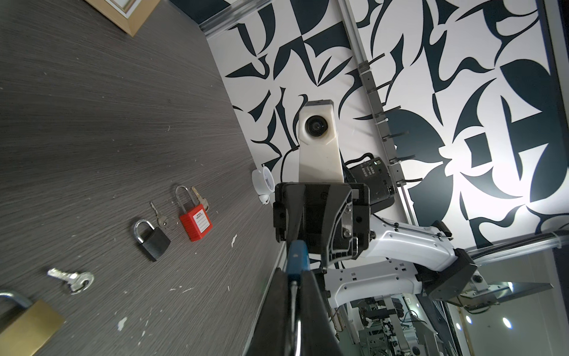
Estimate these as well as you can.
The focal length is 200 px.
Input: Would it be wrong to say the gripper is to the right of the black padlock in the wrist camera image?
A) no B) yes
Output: A) no
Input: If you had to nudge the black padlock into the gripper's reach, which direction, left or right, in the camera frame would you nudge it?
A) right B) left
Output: A) right
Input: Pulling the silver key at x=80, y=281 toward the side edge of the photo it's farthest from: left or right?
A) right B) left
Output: A) right
